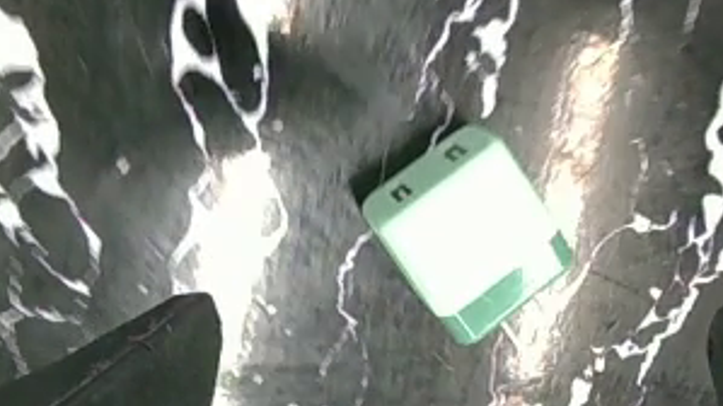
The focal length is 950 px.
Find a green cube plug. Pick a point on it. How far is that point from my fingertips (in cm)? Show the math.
Where the fingertips would meet: at (465, 329), depth ~ 14.9 cm
Green cube plug: at (470, 235), depth ~ 24.6 cm
Forward = object depth - fingertip depth = 24.6 - 14.9 = 9.7 cm
Right of the fingertips ~ 0.0 cm
Down from the fingertips ~ -1.2 cm
Total distance = sqrt(forward**2 + right**2 + down**2) = sqrt(9.7**2 + 0.0**2 + (-1.2)**2) = 9.8 cm
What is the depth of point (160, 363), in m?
0.12
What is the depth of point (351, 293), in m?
0.27
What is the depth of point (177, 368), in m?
0.13
